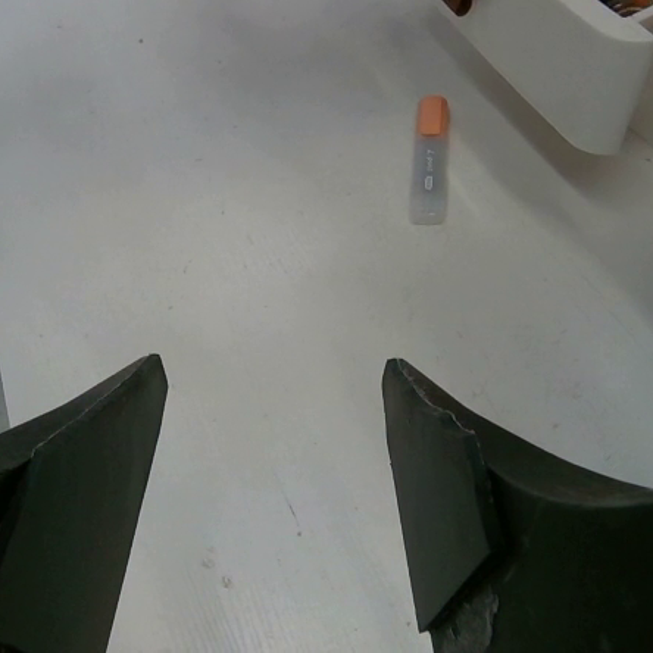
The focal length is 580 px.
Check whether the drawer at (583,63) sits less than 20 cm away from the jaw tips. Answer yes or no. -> No
